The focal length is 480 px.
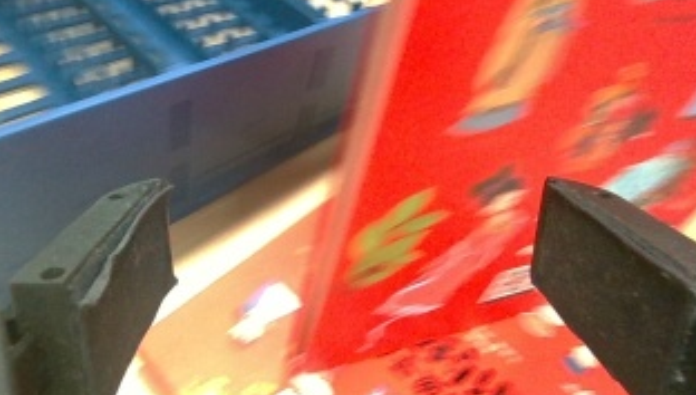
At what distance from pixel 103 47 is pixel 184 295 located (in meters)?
0.178

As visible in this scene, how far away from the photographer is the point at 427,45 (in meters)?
0.107

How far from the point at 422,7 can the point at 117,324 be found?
0.083m

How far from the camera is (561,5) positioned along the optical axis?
11.6cm

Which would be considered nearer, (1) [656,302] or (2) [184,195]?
(1) [656,302]

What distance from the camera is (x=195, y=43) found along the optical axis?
0.296 metres

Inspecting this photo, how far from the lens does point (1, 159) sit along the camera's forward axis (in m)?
0.135

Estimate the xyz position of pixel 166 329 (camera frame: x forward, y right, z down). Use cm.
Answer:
(17.9, -6.9, 5.0)

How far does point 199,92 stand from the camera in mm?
182

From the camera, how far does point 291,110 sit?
24.5cm

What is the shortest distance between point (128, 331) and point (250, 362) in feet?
0.367

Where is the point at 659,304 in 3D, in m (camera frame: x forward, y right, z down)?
(0.072, 0.043, 0.015)

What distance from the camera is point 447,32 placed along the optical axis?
107 mm

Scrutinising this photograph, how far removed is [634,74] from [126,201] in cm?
14.1

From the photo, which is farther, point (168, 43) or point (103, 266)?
point (168, 43)

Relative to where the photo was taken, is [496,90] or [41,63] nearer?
[496,90]

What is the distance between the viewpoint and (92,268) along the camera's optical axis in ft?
0.214

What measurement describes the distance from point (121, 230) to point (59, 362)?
2.1cm

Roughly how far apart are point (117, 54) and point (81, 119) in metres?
0.165

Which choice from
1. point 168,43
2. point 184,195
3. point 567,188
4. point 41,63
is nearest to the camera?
point 567,188

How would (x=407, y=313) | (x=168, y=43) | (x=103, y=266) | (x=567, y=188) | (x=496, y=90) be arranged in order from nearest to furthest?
1. (x=103, y=266)
2. (x=567, y=188)
3. (x=496, y=90)
4. (x=407, y=313)
5. (x=168, y=43)

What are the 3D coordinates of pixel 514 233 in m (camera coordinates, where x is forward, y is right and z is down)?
(0.176, 0.058, 0.012)

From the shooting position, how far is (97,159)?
16.5cm
